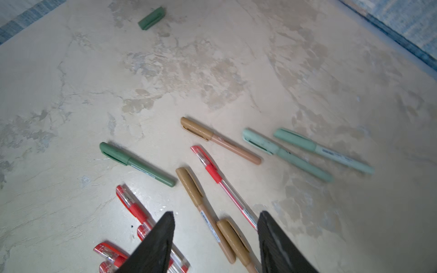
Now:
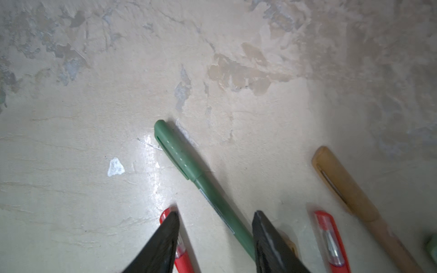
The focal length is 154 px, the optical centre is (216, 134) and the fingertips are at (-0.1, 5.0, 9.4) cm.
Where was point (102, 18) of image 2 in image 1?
[58, 108]
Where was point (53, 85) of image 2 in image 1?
[35, 155]
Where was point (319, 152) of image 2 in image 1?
[181, 120]
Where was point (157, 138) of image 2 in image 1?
[103, 152]
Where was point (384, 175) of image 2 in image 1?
[216, 117]
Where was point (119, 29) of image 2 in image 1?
[69, 110]
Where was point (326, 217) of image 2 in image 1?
[195, 147]
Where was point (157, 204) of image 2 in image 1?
[113, 188]
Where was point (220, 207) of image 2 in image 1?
[145, 168]
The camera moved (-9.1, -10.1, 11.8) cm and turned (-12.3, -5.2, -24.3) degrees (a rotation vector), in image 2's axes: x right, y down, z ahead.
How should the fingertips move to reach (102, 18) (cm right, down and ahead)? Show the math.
Same point in image 1: (58, 108)
Lens distortion: small
Corrected for the turn = (58, 108) rotated by (12.3, 5.2, 24.3) degrees = (101, 14)
Shift in y = 14 - 18 = -4 px, too small to triangulate
Depth by eye ~ 16.2 cm
Right of the camera ~ -11.9 cm
Down from the camera ~ -11.5 cm
From the fingertips = (right, down, depth) - fingertips = (-11.9, -11.5, 16.2) - (-0.1, 5.0, 9.4) = (-11.8, -16.5, 6.8) cm
Between the fingers? no
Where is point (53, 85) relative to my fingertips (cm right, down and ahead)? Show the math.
Same point in image 1: (35, 155)
Lens distortion: small, but non-square pixels can throw off triangulation
Depth by eye ~ 16.2 cm
Right of the camera ~ -17.2 cm
Down from the camera ~ -4.9 cm
From the fingertips = (right, down, depth) - fingertips = (-17.2, -4.9, 16.2) - (-0.1, 5.0, 9.4) = (-17.1, -9.9, 6.8) cm
Between the fingers? no
